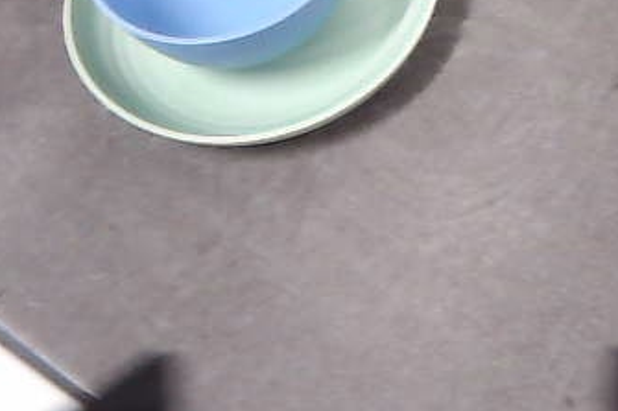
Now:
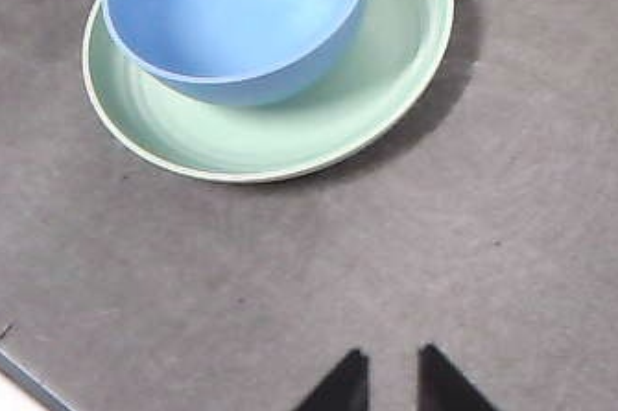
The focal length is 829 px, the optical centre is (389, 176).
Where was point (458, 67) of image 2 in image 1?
[447, 25]
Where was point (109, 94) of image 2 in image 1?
[93, 58]
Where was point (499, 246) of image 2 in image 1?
[491, 205]
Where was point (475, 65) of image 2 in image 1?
[464, 23]
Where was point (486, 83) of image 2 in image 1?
[475, 42]
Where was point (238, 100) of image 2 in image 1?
[223, 61]
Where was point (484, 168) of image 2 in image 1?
[475, 128]
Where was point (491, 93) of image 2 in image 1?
[482, 51]
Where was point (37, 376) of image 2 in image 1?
[28, 343]
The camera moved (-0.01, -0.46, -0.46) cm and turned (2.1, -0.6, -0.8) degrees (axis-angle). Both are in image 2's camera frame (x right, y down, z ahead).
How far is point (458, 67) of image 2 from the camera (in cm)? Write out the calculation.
Same point in image 1: (447, 25)
Lens distortion: small
With the camera's turn undone = (447, 25) rotated by (-2.1, 0.6, 0.8) degrees = (457, 57)
Parallax in y = 57 - 67 = -10 px
Pixels from centre = 57 - 176 = -119 px
Depth = (focal length * move down - pixels from centre * move ahead) / parallax = (829 * (-0.46) - (-119) * (-0.46)) / (-10) = (-381.34 - 54.74) / (-10) = -436.08 / (-10) = 43.6 cm
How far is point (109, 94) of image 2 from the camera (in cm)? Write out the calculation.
Same point in image 1: (93, 58)
Lens distortion: small
With the camera's turn undone = (93, 58) rotated by (-2.1, 0.6, 0.8) degrees = (106, 85)
Parallax in y = 85 - 94 = -9 px, too small to triangulate
Depth by eye ≈ 44.4 cm
